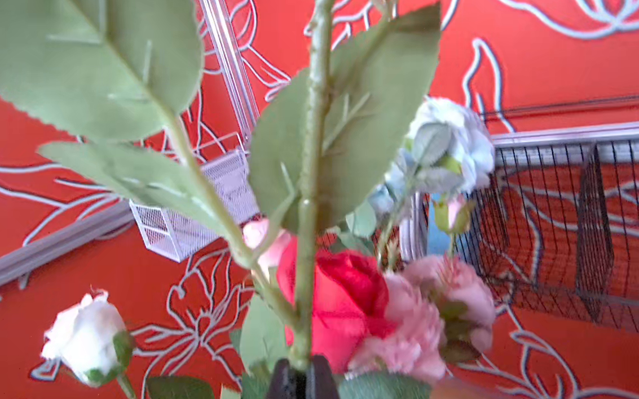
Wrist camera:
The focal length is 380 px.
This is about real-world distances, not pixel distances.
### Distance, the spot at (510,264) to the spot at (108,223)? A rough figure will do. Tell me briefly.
I'd say 0.63 m.

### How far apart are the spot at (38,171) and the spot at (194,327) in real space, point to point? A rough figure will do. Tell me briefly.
Roughly 0.39 m.

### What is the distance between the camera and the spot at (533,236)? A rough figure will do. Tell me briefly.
Its depth is about 0.52 m.

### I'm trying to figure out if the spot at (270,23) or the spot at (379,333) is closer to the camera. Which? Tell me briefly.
That's the spot at (379,333).

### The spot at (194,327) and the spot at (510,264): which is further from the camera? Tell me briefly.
The spot at (194,327).

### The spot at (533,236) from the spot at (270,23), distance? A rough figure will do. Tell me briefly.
It comes to 0.54 m.

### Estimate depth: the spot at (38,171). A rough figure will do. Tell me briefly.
0.57 m.

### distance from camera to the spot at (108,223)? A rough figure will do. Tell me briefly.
Maybe 0.62 m.

